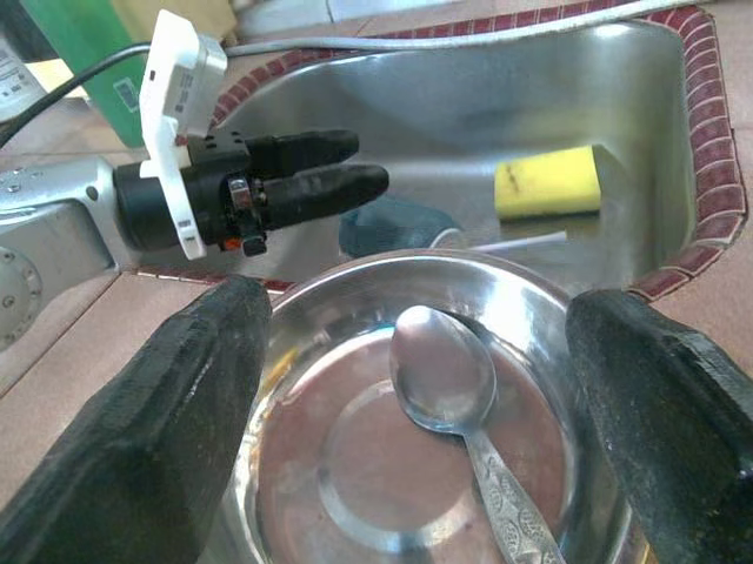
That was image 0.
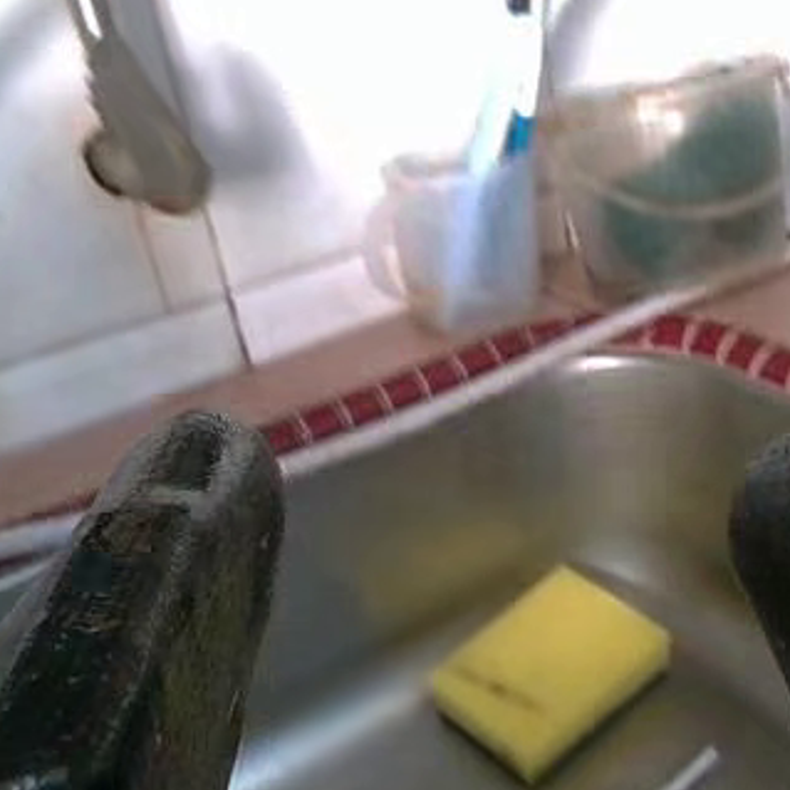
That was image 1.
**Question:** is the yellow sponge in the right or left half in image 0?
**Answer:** right

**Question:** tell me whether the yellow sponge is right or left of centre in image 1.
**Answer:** right

